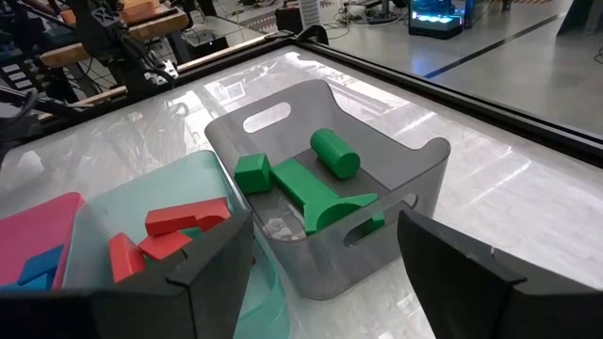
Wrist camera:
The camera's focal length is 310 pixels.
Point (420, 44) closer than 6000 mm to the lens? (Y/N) Y
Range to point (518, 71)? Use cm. approximately 191.9 cm
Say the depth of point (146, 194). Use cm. approximately 28.6 cm
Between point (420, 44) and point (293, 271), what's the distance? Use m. approximately 2.862 m
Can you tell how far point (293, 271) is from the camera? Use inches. approximately 7.8 in
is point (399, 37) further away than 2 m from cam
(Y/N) Y
